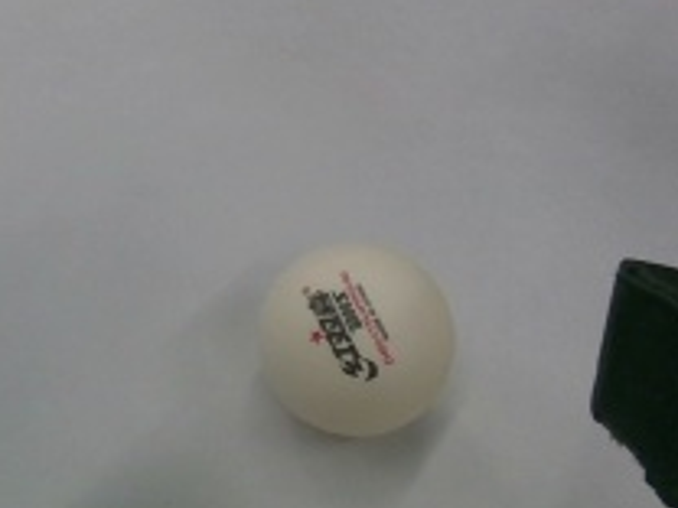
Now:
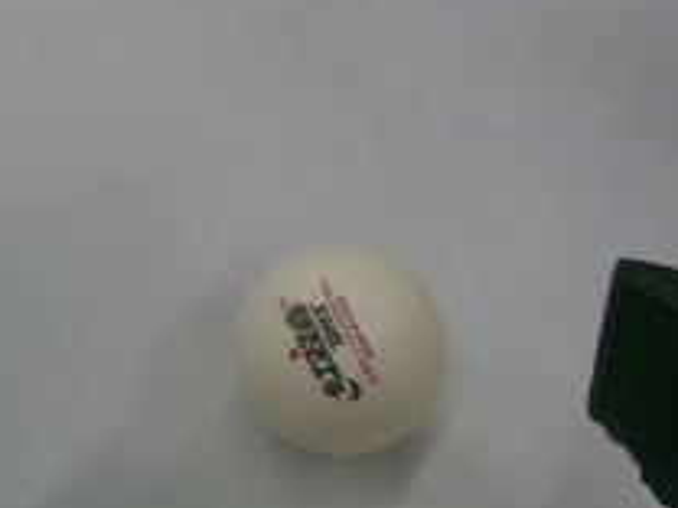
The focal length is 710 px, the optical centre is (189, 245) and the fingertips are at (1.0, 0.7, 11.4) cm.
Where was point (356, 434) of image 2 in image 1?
[372, 414]
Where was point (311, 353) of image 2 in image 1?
[332, 335]
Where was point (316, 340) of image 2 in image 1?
[336, 324]
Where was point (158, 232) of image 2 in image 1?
[178, 238]
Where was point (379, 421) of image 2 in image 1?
[393, 401]
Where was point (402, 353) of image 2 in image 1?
[416, 337]
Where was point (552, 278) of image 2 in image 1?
[554, 285]
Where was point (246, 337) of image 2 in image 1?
[268, 327]
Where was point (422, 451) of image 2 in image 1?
[431, 438]
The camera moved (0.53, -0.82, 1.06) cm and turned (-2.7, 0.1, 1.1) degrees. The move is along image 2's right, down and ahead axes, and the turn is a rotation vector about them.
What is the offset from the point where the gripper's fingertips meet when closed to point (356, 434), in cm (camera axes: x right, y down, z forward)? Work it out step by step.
Same point in image 1: (372, 414)
Lens distortion: small
Without the rotation = (372, 414) rotated by (2.7, -0.1, -1.1) degrees = (372, 375)
Disparity in y = 375 − 434 = -59 px
Pixels from centre = 375 − 245 = 130 px
Depth = (focal length × move down − pixels from centre × move ahead) / disparity = (710 × (-0.82) − 130 × 1.06) / (-59) = (-582.2 − 137.8) / (-59) = -720 / (-59) = 12.2 cm
Right of the camera = (x − centre x) × depth / focal length = (356 − 189) × 12.2 / 710 = 2.9 cm
Down from the camera = (y − centre y) × depth / focal length = (434 − 245) × 12.2 / 710 = 3.2 cm
Offset = (right, down, depth) − fingertips = (2.9, 3.2, 12.2) − (1.0, 0.7, 11.4) = (1.9, 2.5, 0.8) cm
Between the fingers? no
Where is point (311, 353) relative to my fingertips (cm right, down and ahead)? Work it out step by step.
Same point in image 1: (332, 335)
Lens distortion: small
Without the rotation = (332, 335) rotated by (2.7, -0.1, -1.1) degrees = (331, 298)
Disparity in y = 298 − 353 = -55 px
Pixels from centre = 298 − 245 = 53 px
Depth = (focal length × move down − pixels from centre × move ahead) / disparity = (710 × (-0.82) − 53 × 1.06) / (-55) = (-582.2 − 56.18) / (-55) = -638.38 / (-55) = 11.6 cm
Right of the camera = (x − centre x) × depth / focal length = (311 − 189) × 11.6 / 710 = 2.0 cm
Down from the camera = (y − centre y) × depth / focal length = (353 − 245) × 11.6 / 710 = 1.8 cm
Offset = (right, down, depth) − fingertips = (2.0, 1.8, 11.6) − (1.0, 0.7, 11.4) = (1.0, 1.1, 0.2) cm
Between the fingers? maybe
